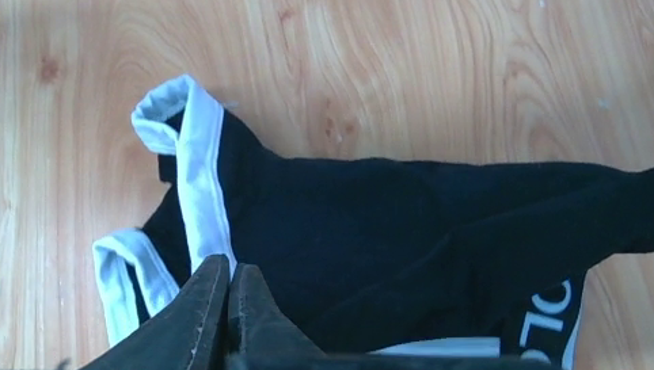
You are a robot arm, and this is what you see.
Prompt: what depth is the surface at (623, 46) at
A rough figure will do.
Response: 33 centimetres

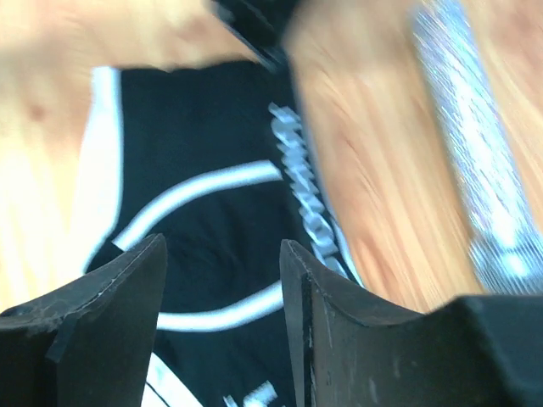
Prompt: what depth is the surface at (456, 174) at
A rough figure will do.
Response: 29 centimetres

